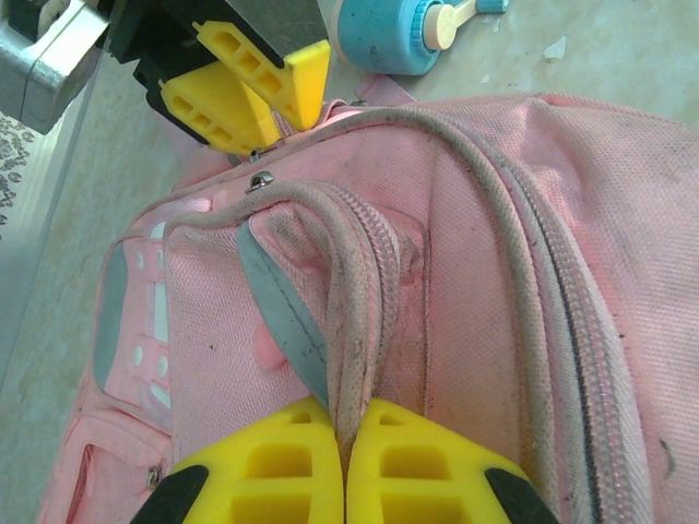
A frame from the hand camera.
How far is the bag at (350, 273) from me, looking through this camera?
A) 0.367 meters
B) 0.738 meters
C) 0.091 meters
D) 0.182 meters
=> C
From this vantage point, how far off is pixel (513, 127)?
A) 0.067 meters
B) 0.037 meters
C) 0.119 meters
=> C
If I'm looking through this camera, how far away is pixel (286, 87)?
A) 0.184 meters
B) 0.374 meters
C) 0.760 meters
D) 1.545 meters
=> A
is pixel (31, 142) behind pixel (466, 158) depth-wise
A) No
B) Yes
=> B
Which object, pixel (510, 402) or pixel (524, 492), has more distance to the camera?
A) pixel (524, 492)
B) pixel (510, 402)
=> B
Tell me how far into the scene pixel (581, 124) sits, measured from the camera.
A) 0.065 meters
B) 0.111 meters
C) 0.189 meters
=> B
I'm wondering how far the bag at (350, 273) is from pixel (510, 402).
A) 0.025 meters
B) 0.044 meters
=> B
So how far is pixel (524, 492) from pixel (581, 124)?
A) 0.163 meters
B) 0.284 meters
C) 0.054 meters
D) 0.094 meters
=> D
